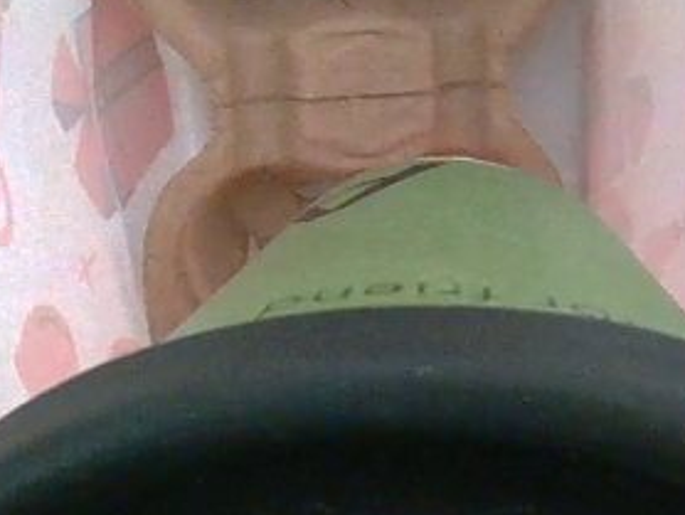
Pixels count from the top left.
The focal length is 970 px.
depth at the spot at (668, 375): 0.05 m
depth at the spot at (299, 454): 0.06 m
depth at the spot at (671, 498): 0.05 m
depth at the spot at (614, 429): 0.05 m
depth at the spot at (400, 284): 0.07 m
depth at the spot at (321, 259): 0.09 m
